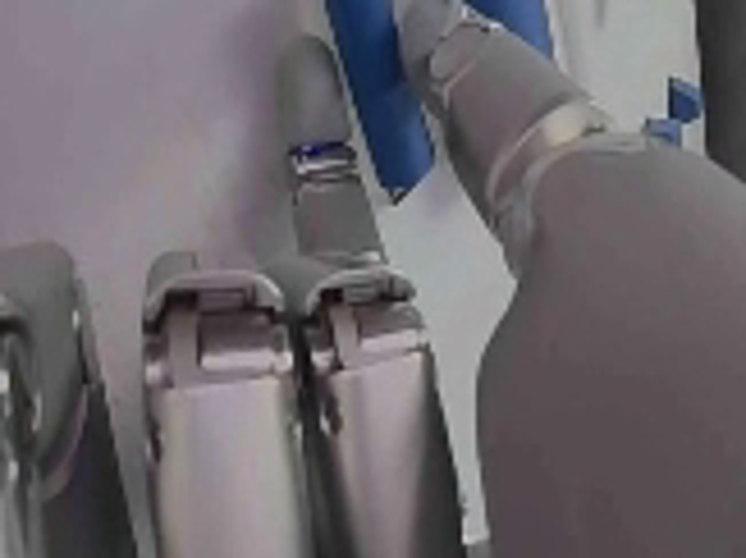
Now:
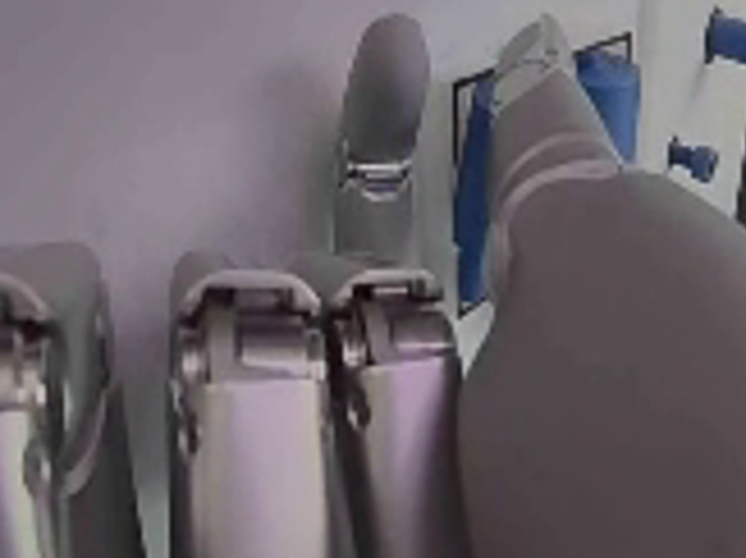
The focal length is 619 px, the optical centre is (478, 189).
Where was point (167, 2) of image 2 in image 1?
out of view
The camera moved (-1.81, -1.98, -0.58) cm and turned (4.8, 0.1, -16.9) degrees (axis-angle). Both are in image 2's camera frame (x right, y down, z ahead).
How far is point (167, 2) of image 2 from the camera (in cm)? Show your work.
In image 1: out of view, so can't triangulate
Depth by eye ≈ 10.1 cm
